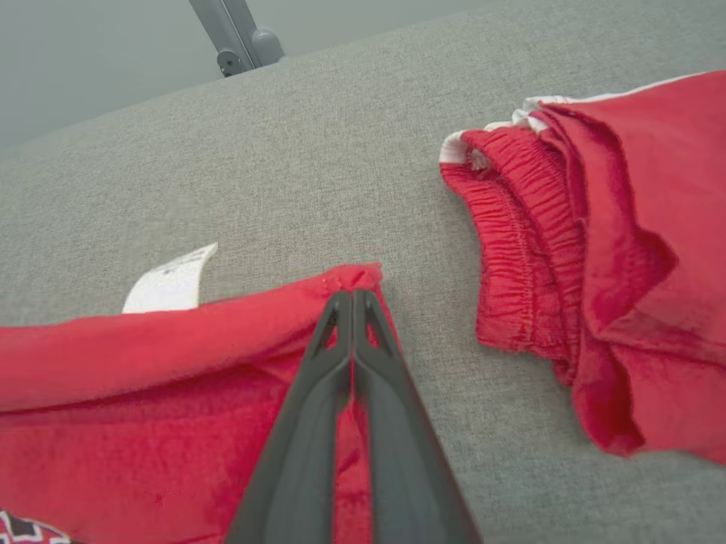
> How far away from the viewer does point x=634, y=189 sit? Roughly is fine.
Maybe 5 in.
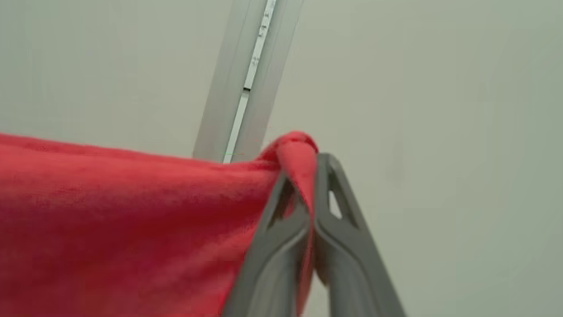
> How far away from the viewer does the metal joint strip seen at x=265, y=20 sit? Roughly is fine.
Maybe 21 in.
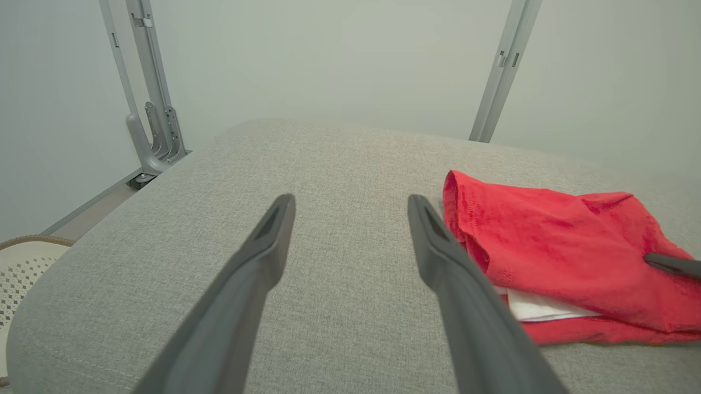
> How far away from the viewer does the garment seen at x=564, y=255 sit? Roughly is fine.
Maybe 10 in.
